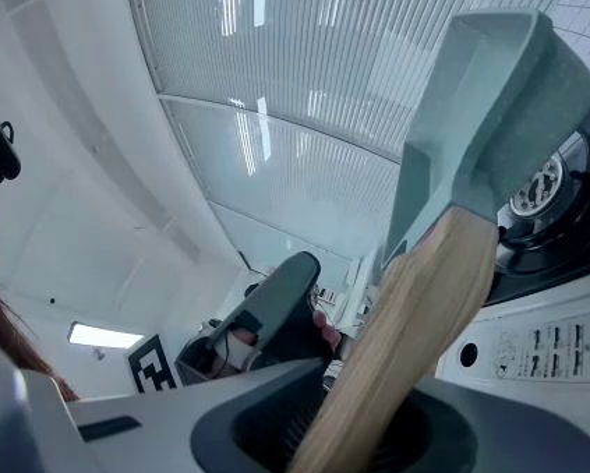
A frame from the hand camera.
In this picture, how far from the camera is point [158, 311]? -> About 323.0cm.
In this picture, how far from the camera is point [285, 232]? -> About 191.9cm.
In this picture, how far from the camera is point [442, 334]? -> About 5.3cm.
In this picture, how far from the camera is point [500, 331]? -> About 10.1cm.
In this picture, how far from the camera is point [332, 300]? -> About 354.9cm.
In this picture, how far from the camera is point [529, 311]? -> About 8.2cm.
